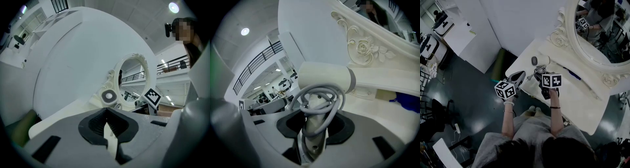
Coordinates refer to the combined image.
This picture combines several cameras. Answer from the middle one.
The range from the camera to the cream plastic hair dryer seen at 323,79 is 9.8 cm.
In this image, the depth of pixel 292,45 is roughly 76.9 cm.
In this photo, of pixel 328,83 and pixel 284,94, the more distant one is pixel 284,94.
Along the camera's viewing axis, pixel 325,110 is 7.9 cm out.
